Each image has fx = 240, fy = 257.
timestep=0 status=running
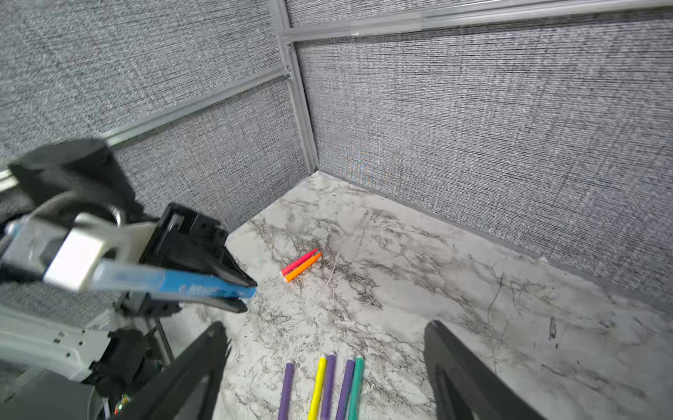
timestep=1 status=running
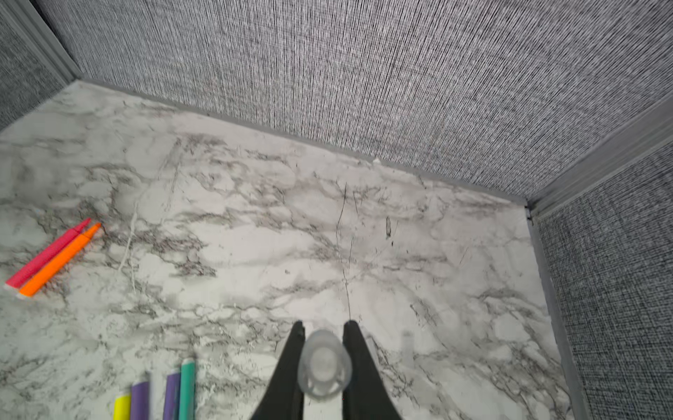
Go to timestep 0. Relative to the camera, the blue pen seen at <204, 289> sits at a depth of 190 mm.
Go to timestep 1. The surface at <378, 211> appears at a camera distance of 473 mm.
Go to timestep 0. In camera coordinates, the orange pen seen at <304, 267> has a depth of 645 mm.
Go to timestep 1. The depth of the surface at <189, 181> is 464 mm.
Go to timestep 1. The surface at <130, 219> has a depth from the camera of 412 mm.
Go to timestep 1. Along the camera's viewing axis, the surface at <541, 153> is 472 mm out.
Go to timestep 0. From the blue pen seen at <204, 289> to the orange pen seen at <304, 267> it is 466 mm.
